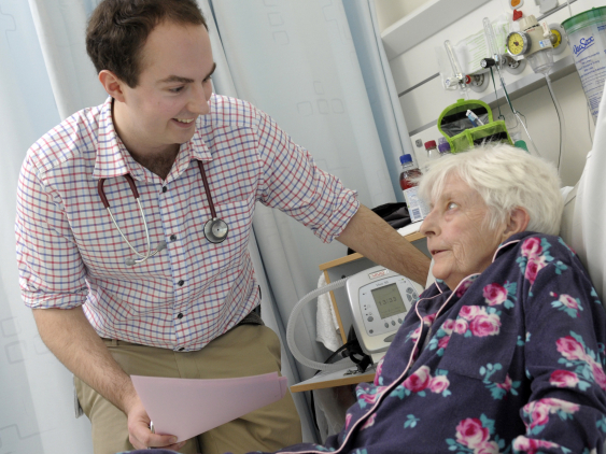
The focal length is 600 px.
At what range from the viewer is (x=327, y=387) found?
1861 mm

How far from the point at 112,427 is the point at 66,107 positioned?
3.32ft

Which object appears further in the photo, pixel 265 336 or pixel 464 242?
pixel 265 336

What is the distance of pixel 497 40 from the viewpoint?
79.9 inches

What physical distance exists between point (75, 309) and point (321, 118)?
4.44ft

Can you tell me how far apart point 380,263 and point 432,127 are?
3.47 feet

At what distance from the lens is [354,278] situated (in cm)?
175

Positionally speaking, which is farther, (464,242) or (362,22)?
(362,22)

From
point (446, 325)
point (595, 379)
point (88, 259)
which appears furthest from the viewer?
point (88, 259)

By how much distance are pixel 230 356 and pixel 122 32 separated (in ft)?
2.64

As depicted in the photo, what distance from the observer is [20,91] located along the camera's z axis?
1.93m

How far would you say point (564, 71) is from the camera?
187cm

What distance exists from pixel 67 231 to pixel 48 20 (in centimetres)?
89

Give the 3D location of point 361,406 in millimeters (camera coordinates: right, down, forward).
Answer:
(107, 330, 1100)

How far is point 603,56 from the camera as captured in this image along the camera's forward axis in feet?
5.26

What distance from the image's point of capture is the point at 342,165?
8.03 ft

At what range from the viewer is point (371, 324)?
1687 millimetres

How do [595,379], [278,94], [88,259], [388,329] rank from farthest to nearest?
[278,94], [388,329], [88,259], [595,379]

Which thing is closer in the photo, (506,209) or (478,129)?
(506,209)

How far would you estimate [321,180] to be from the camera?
1551 millimetres

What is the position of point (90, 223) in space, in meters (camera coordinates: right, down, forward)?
(-0.48, -0.01, 1.38)

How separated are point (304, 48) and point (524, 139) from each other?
96 cm

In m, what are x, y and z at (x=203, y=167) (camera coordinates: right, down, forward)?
(-0.24, -0.14, 1.45)
